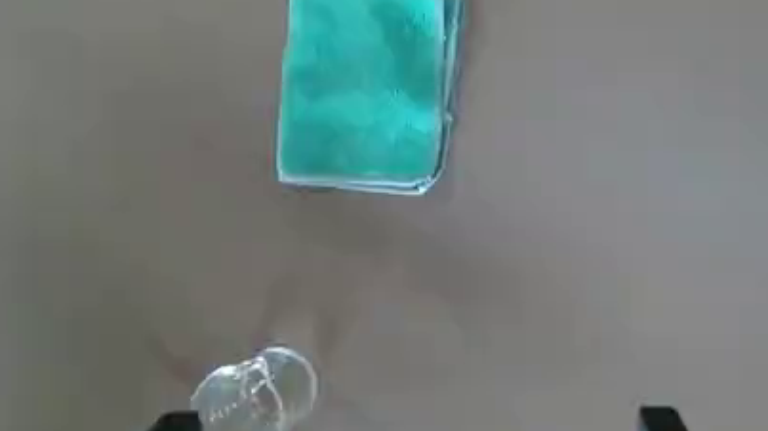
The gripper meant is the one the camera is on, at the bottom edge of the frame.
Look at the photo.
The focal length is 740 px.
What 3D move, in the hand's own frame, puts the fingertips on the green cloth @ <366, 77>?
Left: 5.9 centimeters, up: 6.6 centimeters and forward: 34.3 centimeters.
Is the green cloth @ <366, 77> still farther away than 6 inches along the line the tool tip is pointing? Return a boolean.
True
